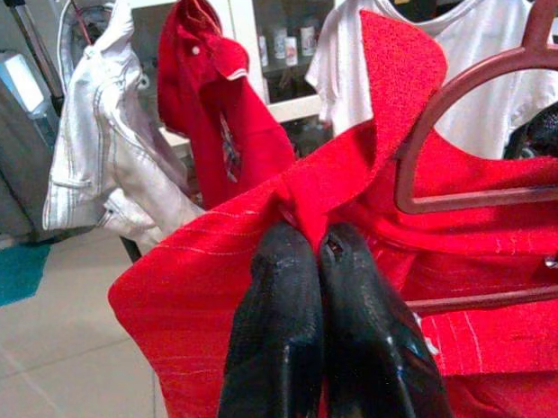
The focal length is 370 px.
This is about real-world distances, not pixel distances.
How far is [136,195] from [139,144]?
0.09 metres

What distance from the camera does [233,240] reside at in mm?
109

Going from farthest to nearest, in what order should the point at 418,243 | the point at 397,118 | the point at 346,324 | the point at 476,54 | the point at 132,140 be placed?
the point at 476,54 > the point at 132,140 > the point at 418,243 > the point at 397,118 > the point at 346,324

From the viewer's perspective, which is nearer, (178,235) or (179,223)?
(178,235)

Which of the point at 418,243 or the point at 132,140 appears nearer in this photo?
the point at 418,243

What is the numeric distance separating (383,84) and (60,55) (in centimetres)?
54.6

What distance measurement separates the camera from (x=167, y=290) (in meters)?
0.12

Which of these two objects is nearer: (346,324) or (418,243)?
(346,324)

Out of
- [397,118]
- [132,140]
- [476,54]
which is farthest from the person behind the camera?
[476,54]

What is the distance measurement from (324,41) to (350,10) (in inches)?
2.82

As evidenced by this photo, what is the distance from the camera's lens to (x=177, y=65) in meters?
0.61

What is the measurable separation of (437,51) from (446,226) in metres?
0.06

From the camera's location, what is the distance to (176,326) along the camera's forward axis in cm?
12.9

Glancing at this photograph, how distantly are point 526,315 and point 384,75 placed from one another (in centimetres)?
10.6

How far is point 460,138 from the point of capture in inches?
26.48

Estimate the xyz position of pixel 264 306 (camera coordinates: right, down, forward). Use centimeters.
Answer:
(-0.3, 1.7, 6.3)

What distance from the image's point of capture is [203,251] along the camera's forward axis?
0.366 feet

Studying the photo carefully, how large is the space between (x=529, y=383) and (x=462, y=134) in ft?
2.00

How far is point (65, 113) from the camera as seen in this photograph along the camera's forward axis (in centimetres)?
45.3

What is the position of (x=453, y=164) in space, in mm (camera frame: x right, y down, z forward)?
(59, -15, 124)

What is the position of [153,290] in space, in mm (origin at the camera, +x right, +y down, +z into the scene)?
(-41, 27, 120)

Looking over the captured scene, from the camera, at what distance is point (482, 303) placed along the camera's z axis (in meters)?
0.13

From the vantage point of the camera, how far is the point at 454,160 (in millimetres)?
123
